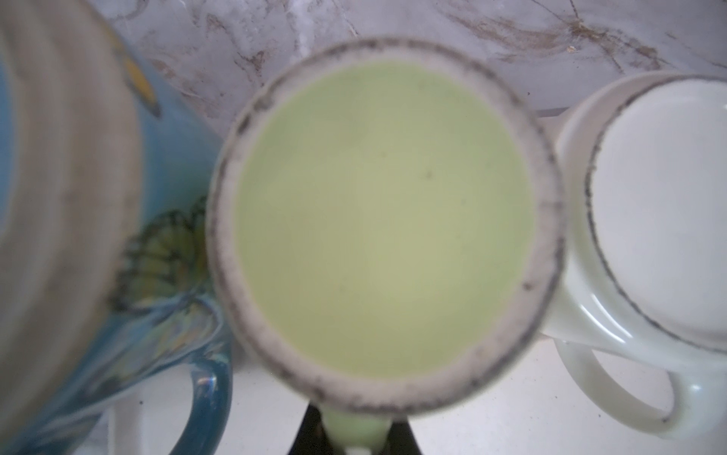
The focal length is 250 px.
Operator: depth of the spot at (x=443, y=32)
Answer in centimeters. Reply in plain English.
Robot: From the viewpoint of this photo, the spot at (x=443, y=32) is 16.3cm away.
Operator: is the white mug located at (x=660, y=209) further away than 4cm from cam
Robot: Yep.
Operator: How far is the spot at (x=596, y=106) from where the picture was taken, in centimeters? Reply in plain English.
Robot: The distance from the camera to the spot at (x=596, y=106) is 7.1cm.
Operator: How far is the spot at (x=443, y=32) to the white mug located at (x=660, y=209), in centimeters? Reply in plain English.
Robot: The Euclidean distance from the spot at (x=443, y=32) to the white mug located at (x=660, y=209) measures 15.3cm.
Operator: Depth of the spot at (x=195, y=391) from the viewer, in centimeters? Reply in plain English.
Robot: In this image, the depth of the spot at (x=195, y=391) is roughly 11.4cm.
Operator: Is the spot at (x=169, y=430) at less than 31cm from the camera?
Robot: Yep.
